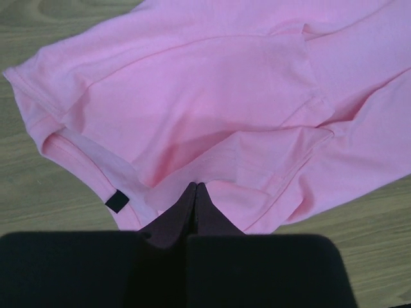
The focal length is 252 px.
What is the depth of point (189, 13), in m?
0.198
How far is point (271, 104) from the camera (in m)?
0.223
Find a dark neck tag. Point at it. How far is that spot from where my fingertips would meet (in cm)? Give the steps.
Where the fingertips would meet: pixel (196, 188), depth ~ 14.9 cm
Dark neck tag: pixel (117, 201), depth ~ 24.2 cm
Ahead = object depth - fingertip depth = 24.2 - 14.9 = 9.3 cm
Right of the fingertips ~ -8.0 cm
Down from the fingertips ~ 2.4 cm
Straight-line distance = sqrt(ahead**2 + right**2 + down**2) = sqrt(9.3**2 + (-8.0)**2 + 2.4**2) = 12.5 cm
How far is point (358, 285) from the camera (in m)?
0.299
